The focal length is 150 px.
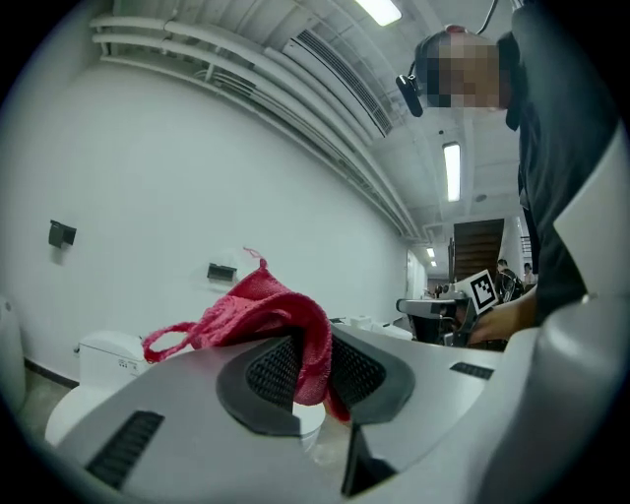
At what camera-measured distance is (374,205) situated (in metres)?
2.548

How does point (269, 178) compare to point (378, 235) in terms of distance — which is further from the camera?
point (378, 235)

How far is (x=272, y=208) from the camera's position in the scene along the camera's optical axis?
118.9 centimetres

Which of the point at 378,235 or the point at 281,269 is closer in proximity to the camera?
the point at 281,269

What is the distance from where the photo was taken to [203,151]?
811 millimetres

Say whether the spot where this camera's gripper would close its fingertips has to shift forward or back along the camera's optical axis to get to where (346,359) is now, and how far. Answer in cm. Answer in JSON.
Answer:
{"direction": "back", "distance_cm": 3.3}

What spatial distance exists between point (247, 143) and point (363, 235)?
1.870 meters

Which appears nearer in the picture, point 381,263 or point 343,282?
point 343,282

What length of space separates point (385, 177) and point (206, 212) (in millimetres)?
2082

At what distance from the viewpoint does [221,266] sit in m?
0.837

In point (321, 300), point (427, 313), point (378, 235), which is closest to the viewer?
point (427, 313)

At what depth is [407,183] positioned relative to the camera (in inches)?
84.38

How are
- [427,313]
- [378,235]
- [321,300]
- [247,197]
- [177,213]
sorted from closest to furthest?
[427,313] → [177,213] → [247,197] → [321,300] → [378,235]

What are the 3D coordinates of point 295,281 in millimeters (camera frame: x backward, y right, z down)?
(-1309, -150, 252)

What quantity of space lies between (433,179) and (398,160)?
2.374ft

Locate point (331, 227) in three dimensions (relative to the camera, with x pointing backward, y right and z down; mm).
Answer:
(-1674, 212, -285)

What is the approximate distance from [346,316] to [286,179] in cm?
171.7

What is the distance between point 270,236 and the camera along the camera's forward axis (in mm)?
1167

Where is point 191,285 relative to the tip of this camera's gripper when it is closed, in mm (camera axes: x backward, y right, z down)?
(-659, -763, 154)

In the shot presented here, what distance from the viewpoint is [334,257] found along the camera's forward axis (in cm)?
167.9

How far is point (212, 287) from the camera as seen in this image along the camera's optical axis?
854 mm

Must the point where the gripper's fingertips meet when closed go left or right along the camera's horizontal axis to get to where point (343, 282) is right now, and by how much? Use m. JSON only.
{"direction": "right", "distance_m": 0.361}

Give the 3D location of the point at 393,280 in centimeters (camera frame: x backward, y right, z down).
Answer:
(-295.8, 173.8, 58.8)

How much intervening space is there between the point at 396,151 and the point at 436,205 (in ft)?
5.160

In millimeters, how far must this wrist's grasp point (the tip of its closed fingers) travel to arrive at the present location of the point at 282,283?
1151

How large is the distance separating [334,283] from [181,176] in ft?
5.497

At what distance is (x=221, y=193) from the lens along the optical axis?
0.920 meters
